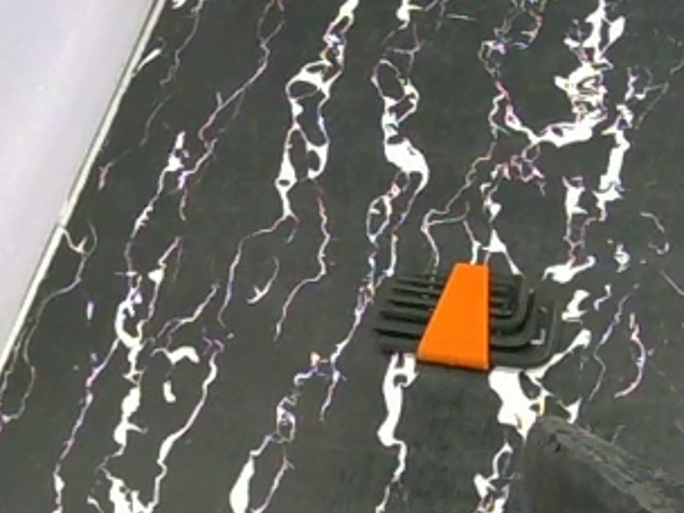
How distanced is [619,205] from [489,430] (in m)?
0.126

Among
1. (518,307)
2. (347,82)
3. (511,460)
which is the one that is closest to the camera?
(511,460)

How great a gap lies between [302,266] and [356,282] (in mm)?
29

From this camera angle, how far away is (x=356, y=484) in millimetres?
425

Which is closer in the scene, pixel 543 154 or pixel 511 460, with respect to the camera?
pixel 511 460

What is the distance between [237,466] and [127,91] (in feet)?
0.812

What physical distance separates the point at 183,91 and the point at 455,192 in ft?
0.576

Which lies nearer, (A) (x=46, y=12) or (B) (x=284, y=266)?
(B) (x=284, y=266)

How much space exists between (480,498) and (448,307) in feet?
0.289

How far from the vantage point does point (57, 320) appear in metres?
0.500

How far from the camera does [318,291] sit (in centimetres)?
47.8

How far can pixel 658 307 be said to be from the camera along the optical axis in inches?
17.38

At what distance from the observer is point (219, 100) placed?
55.5 cm

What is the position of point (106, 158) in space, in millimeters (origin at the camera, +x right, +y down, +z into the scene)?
(-135, -55, 550)

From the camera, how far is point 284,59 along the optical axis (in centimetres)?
55.9

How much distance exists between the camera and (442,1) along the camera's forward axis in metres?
0.557

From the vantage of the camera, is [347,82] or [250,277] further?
[347,82]

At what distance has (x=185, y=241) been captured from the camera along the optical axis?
0.509m

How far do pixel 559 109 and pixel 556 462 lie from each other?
0.389m

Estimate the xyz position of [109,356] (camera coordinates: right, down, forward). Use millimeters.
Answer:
(-118, 51, 483)

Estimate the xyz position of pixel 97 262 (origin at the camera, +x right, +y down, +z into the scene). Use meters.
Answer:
(-0.132, 0.003, 0.514)

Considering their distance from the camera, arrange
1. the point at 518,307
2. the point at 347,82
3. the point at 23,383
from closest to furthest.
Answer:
1. the point at 518,307
2. the point at 23,383
3. the point at 347,82

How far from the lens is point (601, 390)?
0.426 m
